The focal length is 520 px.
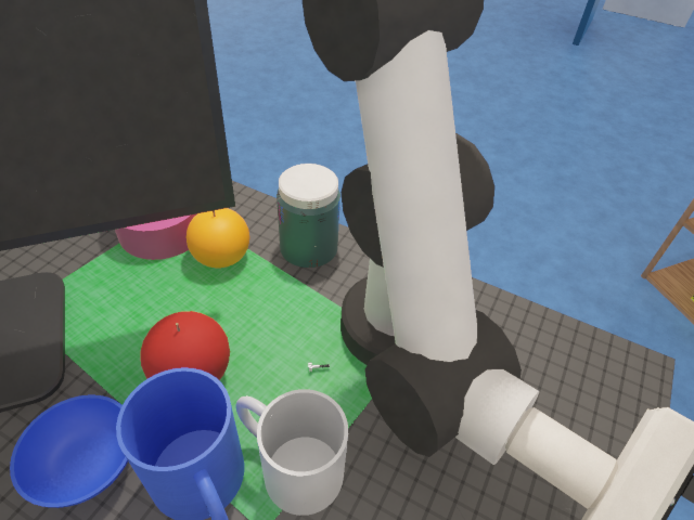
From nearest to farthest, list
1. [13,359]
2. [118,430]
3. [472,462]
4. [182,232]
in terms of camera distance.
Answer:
[118,430], [472,462], [13,359], [182,232]

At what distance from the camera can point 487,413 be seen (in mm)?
387

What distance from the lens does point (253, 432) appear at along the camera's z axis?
46.3cm

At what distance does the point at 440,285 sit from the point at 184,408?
24.6cm

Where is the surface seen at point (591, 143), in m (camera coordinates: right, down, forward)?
(1.008, -0.480, 2.147)

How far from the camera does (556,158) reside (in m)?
2.060

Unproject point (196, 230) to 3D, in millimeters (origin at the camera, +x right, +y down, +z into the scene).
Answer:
(-169, -34, 587)

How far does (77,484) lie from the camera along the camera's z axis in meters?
0.446

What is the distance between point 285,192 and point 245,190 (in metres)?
0.188

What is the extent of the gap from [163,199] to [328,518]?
12.50 inches

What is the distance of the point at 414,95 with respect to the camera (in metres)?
0.353

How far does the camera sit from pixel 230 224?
1.941ft

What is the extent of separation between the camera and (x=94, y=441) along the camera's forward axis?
0.473 meters

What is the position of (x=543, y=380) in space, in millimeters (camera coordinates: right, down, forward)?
(206, 126, 544)

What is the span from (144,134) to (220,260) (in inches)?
7.71

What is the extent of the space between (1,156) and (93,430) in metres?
0.252

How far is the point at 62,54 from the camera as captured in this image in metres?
0.368

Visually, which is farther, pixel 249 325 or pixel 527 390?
pixel 249 325

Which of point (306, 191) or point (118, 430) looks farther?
point (306, 191)

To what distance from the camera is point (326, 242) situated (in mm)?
610

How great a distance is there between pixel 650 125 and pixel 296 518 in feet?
7.943

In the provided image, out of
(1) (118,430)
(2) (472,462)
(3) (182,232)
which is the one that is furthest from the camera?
(3) (182,232)
